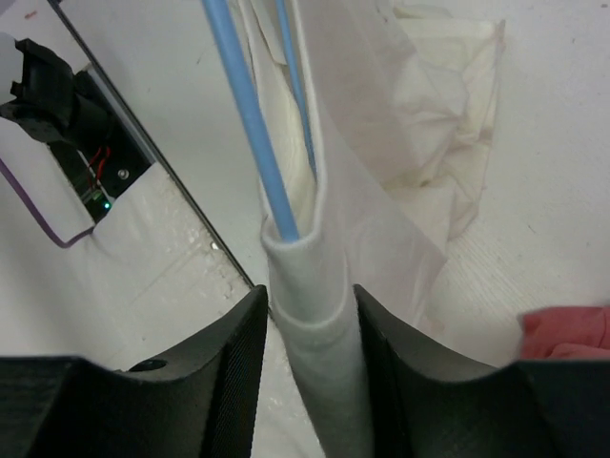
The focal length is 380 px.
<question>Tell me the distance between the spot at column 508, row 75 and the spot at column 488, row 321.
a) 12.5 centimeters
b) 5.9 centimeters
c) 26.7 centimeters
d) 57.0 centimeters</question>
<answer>c)</answer>
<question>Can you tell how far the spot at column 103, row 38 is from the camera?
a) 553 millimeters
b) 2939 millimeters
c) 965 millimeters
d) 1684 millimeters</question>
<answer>a)</answer>
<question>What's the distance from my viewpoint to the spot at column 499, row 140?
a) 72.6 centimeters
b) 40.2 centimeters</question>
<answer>b)</answer>
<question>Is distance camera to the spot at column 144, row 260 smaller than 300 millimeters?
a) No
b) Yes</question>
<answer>a)</answer>
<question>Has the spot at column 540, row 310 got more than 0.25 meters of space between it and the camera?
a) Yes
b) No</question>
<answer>a)</answer>
